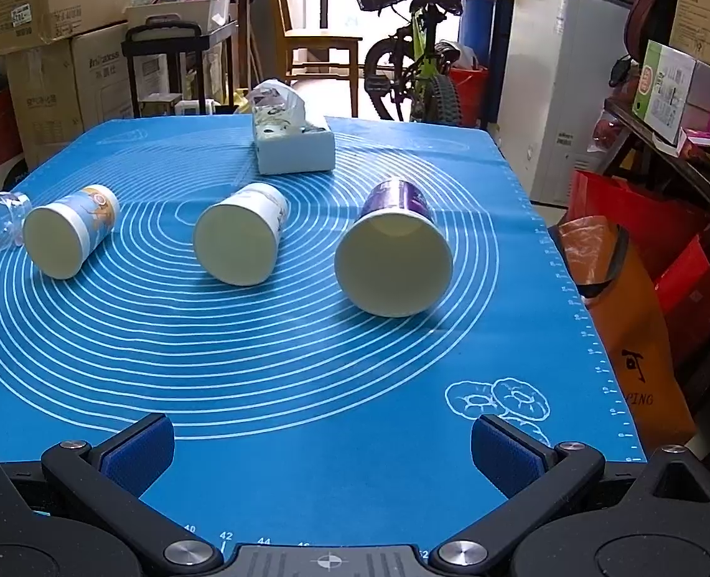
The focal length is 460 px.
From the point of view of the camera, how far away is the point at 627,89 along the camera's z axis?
1.094 meters

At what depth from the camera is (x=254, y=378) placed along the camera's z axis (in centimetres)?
28.2

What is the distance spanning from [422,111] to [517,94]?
83.2 cm

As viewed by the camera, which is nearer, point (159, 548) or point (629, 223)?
point (159, 548)

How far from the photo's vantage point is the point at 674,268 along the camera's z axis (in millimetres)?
764

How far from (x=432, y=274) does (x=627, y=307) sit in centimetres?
51.6

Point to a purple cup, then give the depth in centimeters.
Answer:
(394, 262), 31.2 centimeters

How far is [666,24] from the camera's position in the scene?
874mm

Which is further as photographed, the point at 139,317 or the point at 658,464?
the point at 139,317

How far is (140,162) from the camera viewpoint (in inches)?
21.80

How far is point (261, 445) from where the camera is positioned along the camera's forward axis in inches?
9.59

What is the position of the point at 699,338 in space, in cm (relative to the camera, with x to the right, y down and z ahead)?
(66.0, 8.6, 70.9)

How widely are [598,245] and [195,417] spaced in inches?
27.54

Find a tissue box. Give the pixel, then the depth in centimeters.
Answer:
(294, 140), 49.9 centimeters

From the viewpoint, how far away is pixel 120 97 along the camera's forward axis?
3.072 feet

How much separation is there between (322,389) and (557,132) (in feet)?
4.555

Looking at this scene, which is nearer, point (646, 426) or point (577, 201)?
point (646, 426)

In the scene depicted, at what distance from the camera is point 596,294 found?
0.638 m

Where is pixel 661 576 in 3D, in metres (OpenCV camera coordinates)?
(0.041, 0.037, 0.043)
